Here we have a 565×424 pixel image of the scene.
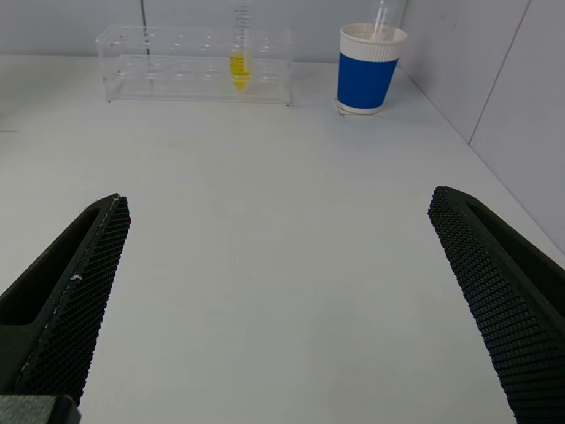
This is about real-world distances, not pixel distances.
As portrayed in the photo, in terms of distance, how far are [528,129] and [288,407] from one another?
32.3 centimetres

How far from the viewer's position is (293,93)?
1.813 feet

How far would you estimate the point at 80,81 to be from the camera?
54.0 cm

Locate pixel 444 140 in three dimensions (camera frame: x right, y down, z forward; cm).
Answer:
(18.3, -8.1, 47.4)

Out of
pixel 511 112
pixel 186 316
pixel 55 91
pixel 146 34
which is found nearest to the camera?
pixel 186 316

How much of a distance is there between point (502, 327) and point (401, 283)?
0.205 meters

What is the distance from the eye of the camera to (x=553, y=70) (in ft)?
1.137

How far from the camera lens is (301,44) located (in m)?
0.655

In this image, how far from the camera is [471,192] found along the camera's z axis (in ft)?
1.293

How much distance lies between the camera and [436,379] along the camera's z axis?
0.233m

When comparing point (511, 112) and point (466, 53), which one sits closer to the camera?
point (511, 112)

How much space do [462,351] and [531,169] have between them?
0.668ft

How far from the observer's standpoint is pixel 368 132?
0.477 meters

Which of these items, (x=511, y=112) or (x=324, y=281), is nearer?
(x=324, y=281)

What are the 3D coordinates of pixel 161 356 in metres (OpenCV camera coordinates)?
(-0.071, 0.084, 0.227)

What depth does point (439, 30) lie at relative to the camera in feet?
1.788

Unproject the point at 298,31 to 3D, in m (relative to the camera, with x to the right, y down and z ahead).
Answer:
(0.024, -0.286, 0.643)

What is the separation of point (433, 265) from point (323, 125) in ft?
0.771

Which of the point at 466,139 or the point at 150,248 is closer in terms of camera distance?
the point at 150,248

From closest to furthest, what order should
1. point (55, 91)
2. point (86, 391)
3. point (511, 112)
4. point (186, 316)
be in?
1. point (86, 391)
2. point (186, 316)
3. point (511, 112)
4. point (55, 91)

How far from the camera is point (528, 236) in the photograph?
34.8cm

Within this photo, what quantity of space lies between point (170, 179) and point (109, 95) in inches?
8.23

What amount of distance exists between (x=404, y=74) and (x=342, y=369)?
53.5cm
